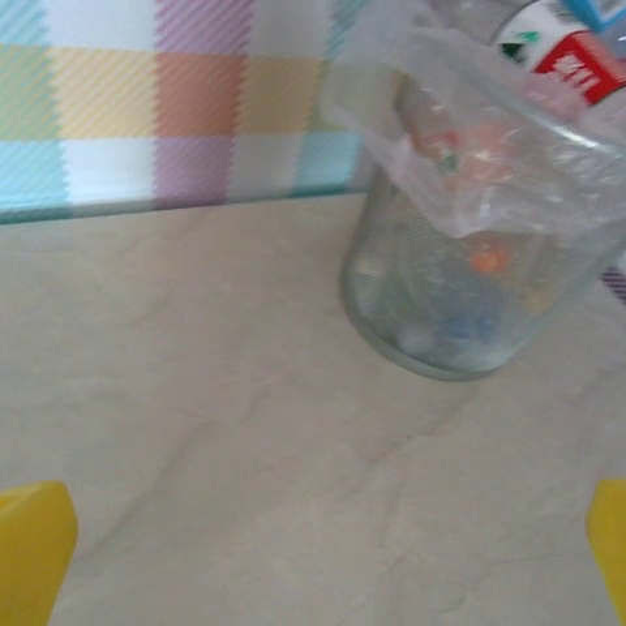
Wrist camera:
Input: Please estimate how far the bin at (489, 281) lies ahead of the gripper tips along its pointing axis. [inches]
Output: 12.4
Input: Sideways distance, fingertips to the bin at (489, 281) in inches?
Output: 5.2 right
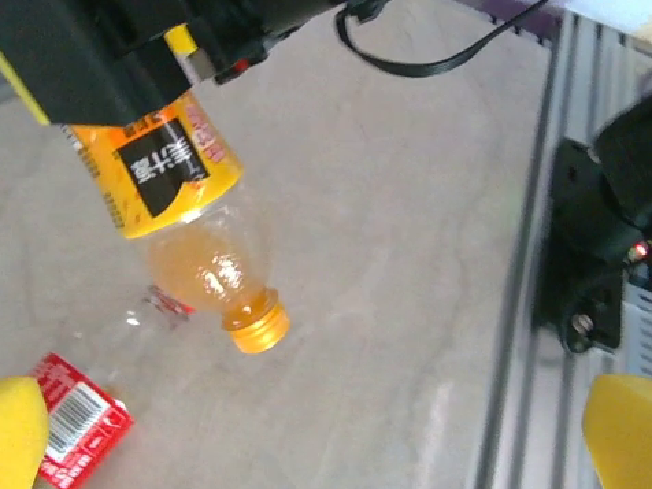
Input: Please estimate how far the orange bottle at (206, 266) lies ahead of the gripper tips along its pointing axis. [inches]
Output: 5.1
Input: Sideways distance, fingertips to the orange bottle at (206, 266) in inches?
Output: 1.8 left
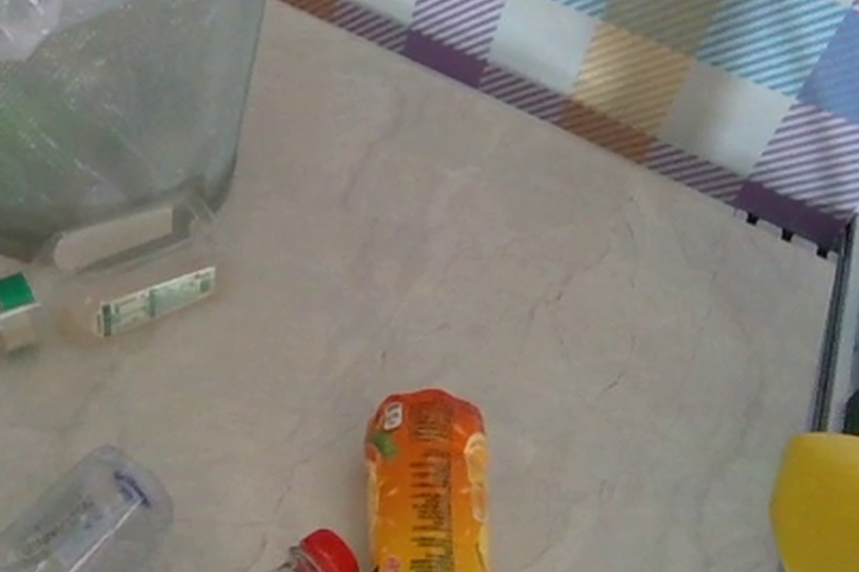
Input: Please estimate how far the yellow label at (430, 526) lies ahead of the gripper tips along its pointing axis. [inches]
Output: 7.8
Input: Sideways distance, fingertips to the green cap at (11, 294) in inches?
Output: 7.1 left
